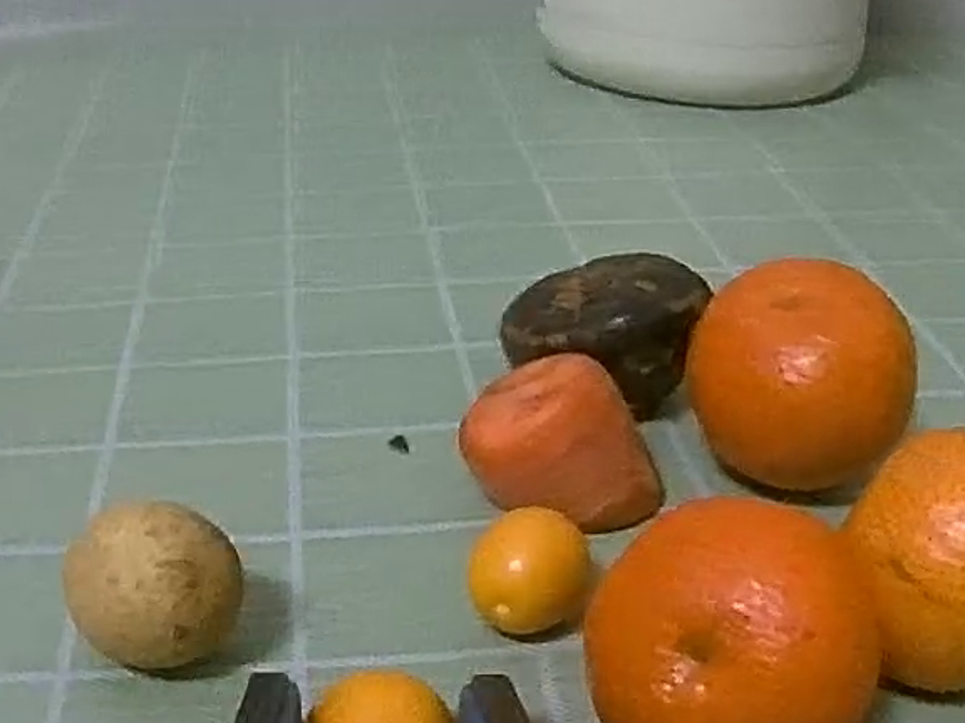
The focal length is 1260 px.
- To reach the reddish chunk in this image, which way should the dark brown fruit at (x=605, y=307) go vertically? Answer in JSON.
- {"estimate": "down"}
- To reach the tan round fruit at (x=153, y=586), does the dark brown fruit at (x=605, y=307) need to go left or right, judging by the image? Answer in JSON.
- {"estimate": "left"}
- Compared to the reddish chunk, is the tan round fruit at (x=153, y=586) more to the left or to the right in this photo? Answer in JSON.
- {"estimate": "left"}
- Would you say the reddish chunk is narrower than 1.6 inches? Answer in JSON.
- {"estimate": true}
